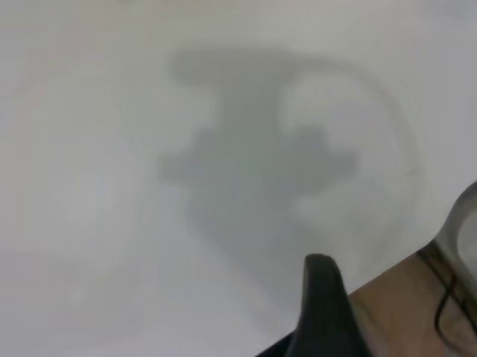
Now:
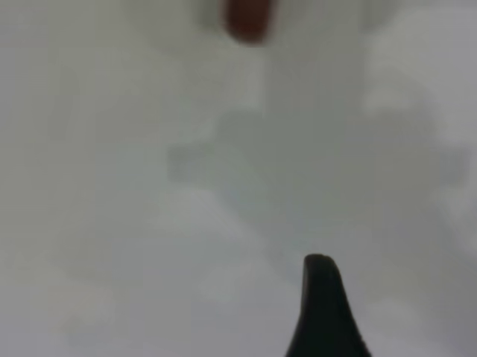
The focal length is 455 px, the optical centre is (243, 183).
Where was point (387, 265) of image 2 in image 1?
[209, 180]
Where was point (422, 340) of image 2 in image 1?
[218, 246]
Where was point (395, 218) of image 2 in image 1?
[222, 146]
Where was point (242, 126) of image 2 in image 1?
[140, 46]
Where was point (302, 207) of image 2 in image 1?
[164, 119]
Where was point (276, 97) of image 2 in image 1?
[169, 34]
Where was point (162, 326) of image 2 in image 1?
[30, 183]
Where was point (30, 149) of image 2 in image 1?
out of view
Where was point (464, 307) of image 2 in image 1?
[251, 228]
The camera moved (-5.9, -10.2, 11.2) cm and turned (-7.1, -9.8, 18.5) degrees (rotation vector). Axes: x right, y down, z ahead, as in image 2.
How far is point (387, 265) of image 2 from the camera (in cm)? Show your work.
In image 1: (209, 180)
Lens distortion: small
Without the rotation = (209, 180) rotated by (7.1, 9.8, -18.5) degrees = (277, 123)
Parallax in y = 123 - 265 = -142 px
Pixels from centre = 123 - 183 = -60 px
Depth = (focal length · move down - pixels from centre · move ahead) / parallax = (455 · (-10.2) - (-60) · 11.2) / (-142) = (-4641 - (-672)) / (-142) = -3969 / (-142) = 28.0 cm
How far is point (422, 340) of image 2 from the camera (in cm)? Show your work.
In image 1: (218, 246)
Lens distortion: small
Without the rotation = (218, 246) rotated by (7.1, 9.8, -18.5) degrees = (307, 182)
Parallax in y = 182 - 340 = -158 px
Pixels from centre = 182 - 183 = -1 px
Depth = (focal length · move down - pixels from centre · move ahead) / parallax = (455 · (-10.2) - (-1) · 11.2) / (-158) = (-4641 - (-11.2)) / (-158) = -4629.8 / (-158) = 29.3 cm
